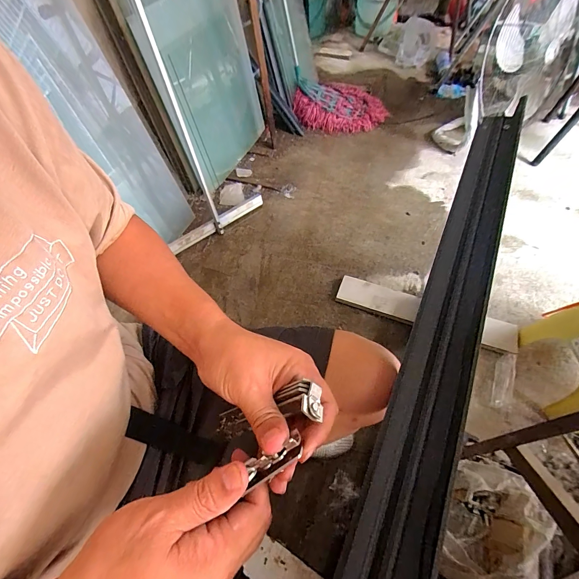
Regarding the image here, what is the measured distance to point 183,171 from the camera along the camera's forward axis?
1.266 m

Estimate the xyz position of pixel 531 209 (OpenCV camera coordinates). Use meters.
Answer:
(0.977, -0.319, 1.333)

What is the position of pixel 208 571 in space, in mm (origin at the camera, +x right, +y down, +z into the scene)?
(-52, 179, 179)

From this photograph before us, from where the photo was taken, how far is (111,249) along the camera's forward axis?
34.4 centimetres

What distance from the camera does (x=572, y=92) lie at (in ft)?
5.415

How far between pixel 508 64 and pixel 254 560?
185.7cm

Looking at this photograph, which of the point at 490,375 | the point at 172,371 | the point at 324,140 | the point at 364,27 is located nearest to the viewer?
the point at 172,371

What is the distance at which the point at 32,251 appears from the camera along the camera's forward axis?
0.206m

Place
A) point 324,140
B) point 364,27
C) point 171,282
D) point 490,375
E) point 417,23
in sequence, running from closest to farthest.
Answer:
point 171,282
point 490,375
point 324,140
point 417,23
point 364,27

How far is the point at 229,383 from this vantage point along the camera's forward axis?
244 mm

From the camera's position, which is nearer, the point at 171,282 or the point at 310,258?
the point at 171,282

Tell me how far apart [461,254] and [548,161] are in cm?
144.3

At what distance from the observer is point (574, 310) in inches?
33.39

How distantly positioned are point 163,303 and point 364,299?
79.1 centimetres

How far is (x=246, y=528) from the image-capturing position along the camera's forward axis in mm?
201

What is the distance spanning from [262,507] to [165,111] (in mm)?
1239

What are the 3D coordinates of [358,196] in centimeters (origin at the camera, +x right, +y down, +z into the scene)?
(28.4, -38.9, 133.8)

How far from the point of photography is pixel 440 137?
1.549 metres

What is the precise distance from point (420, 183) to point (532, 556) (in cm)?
126.1

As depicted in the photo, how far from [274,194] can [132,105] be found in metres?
0.582

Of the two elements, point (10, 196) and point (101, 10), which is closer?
point (10, 196)

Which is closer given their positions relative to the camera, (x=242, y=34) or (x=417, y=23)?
(x=242, y=34)

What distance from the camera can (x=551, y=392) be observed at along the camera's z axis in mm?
877
